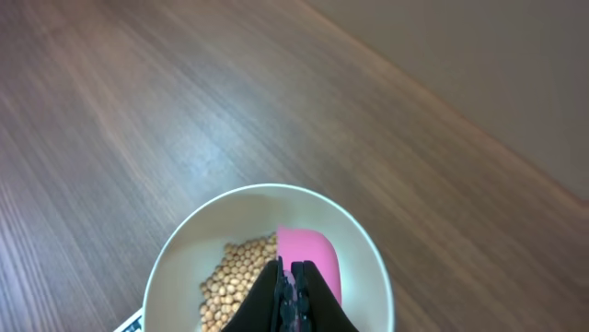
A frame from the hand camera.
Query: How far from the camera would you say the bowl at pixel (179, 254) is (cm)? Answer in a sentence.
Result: The depth of the bowl at pixel (179, 254) is 23 cm.
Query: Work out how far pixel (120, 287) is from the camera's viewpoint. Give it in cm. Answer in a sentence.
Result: The z-distance from the camera to pixel (120, 287) is 30 cm.
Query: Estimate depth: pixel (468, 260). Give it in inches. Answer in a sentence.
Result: Along the camera's viewing axis, pixel (468, 260) is 12 in out.
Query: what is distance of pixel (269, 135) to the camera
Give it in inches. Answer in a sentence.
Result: Pixel (269, 135) is at a depth of 15 in.
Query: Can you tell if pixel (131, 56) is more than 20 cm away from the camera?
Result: Yep
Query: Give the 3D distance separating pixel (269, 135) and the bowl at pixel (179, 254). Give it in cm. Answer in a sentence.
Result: The 3D distance between pixel (269, 135) and the bowl at pixel (179, 254) comes to 20 cm.
